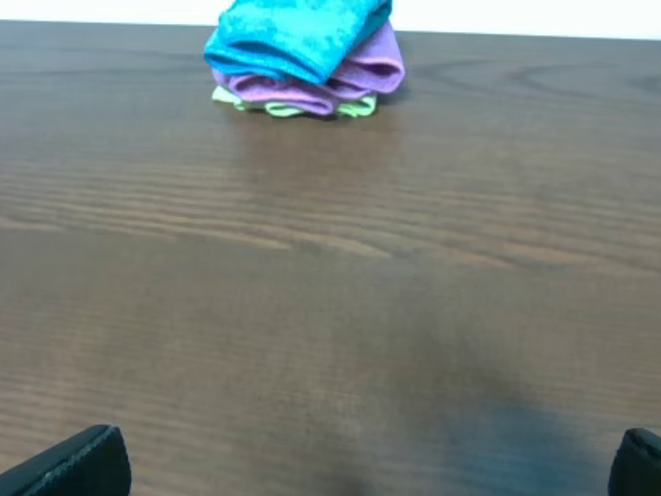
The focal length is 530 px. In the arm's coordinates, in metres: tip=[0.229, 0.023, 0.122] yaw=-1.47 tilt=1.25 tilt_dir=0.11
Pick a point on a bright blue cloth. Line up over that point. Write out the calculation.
Bright blue cloth: at (298, 18)
Spot straight below the gripper: below the image
Gap right in the image ≈ -0.052 m
Gap up in the image ≈ 0.363 m
Image right, in the arm's axes = (cos(yaw), sin(yaw)) = (cos(-1.47), sin(-1.47)) = (0.101, -0.995)
Image up, in the arm's axes = (-sin(yaw), cos(yaw)) = (0.995, 0.101)
Move = gap right × image right + gap up × image up = -0.052 × (0.101, -0.995) + 0.363 × (0.995, 0.101) = (0.356, 0.088) m
Goal = tip + move = (0.229, 0.023) + (0.356, 0.088) = (0.585, 0.111) m
Distance to move = √(0.356² + 0.088²) = 0.367 m
Already lined up (within 0.02 m)? 0.367 ≥ 0.02, so no
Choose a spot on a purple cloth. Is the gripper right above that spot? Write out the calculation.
Purple cloth: at (370, 73)
Spot straight below the gripper: below the image
Gap right in the image ≈ 0.001 m
Gap up in the image ≈ 0.369 m
Image right, in the arm's axes = (cos(yaw), sin(yaw)) = (cos(-1.47), sin(-1.47)) = (0.101, -0.995)
Image up, in the arm's axes = (-sin(yaw), cos(yaw)) = (0.995, 0.101)
Move = gap right × image right + gap up × image up = 0.001 × (0.101, -0.995) + 0.369 × (0.995, 0.101) = (0.367, 0.036) m
Goal = tip + move = (0.229, 0.023) + (0.367, 0.036) = (0.596, 0.059) m
Distance to move = √(0.367² + 0.036²) = 0.369 m
Lined up (within 0.02 m)? 0.369 ≥ 0.02, so no
